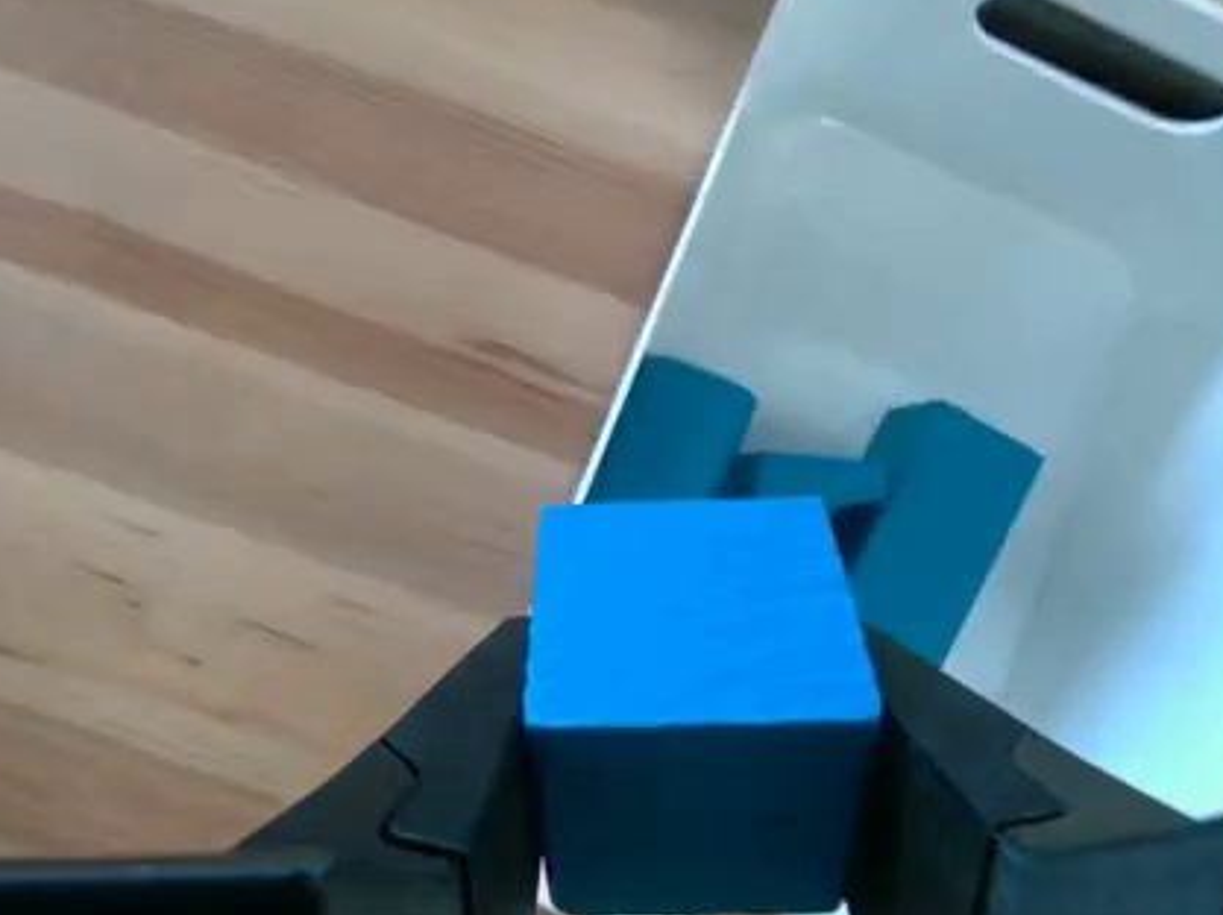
(1) Can I get the width of the small blue cube block seen at (702, 702) in cm? Answer in JSON.
Solution: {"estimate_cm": 3.0}
(2) Estimate the camera's range to the small blue cube block seen at (702, 702). (in cm) Answer in JSON.
Solution: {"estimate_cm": 7.8}
